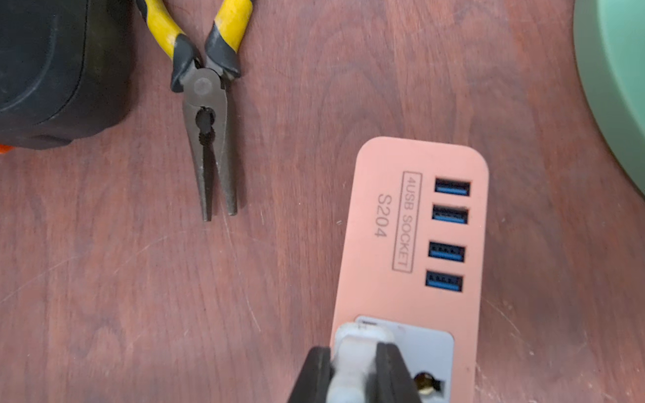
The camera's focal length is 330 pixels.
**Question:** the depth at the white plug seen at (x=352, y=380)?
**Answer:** 8.0 cm.

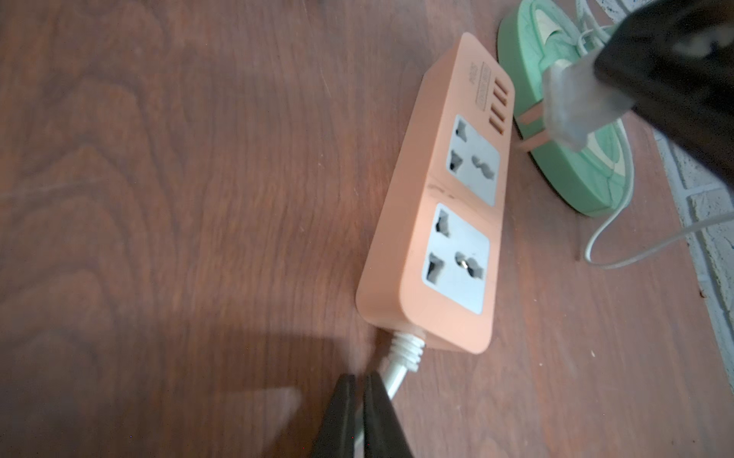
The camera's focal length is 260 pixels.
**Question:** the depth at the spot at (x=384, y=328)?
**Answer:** 10.5 cm.

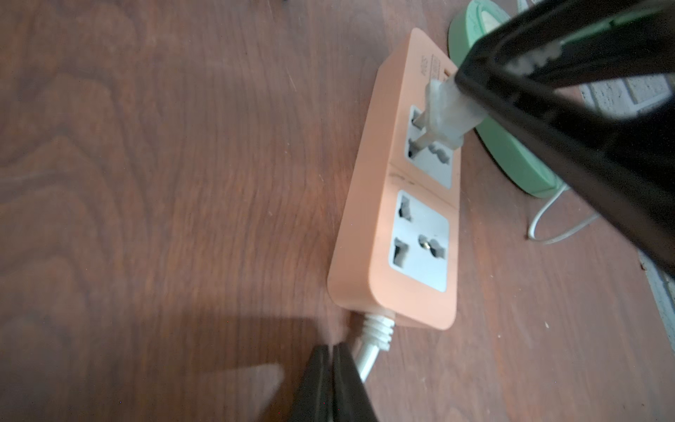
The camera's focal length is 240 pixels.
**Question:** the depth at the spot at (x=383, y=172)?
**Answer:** 9.9 cm.

